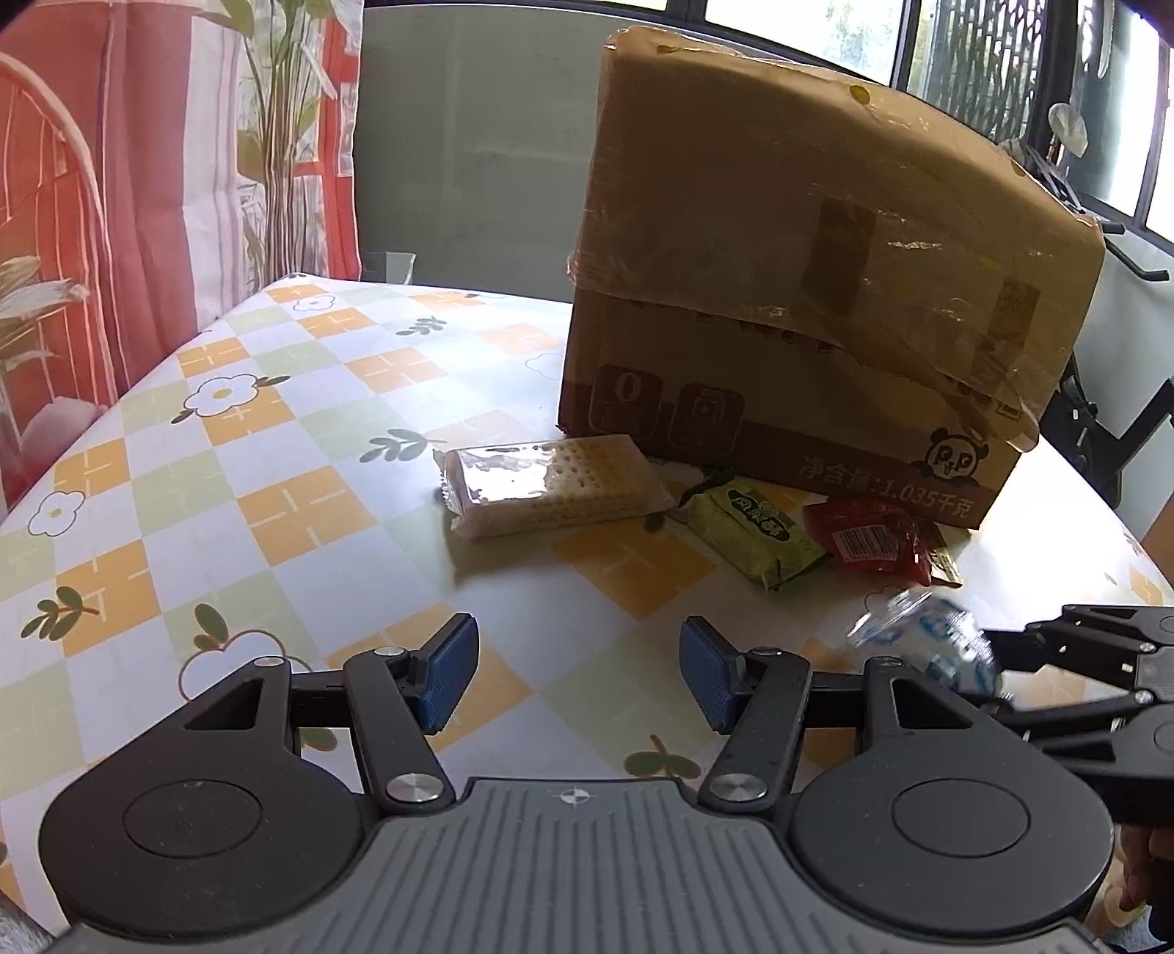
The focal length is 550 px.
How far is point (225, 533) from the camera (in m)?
0.220
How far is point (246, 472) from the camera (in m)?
0.255
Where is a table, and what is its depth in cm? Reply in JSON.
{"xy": [221, 478], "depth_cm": 24.8}
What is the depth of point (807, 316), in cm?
24.0
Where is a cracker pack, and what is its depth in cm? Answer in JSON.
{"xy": [551, 485], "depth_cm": 25.1}
